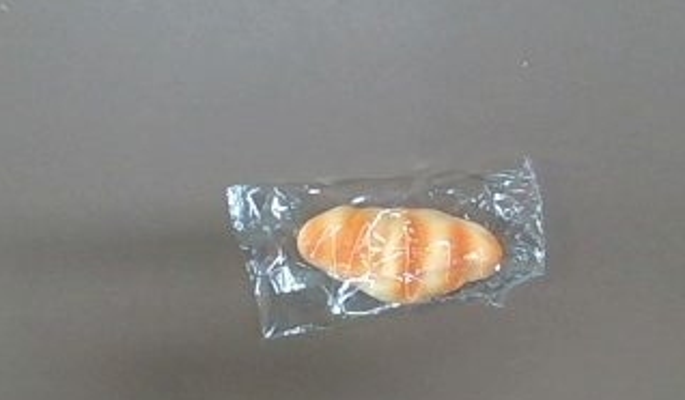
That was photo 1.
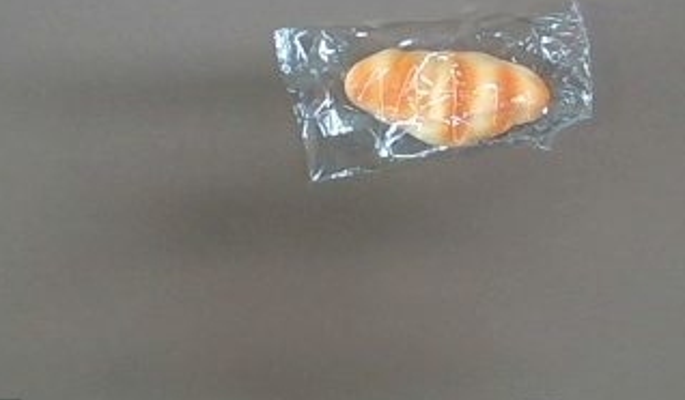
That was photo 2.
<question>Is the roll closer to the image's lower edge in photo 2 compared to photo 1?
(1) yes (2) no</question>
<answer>(2)</answer>
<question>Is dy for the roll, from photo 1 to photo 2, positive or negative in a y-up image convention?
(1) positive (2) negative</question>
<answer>(1)</answer>
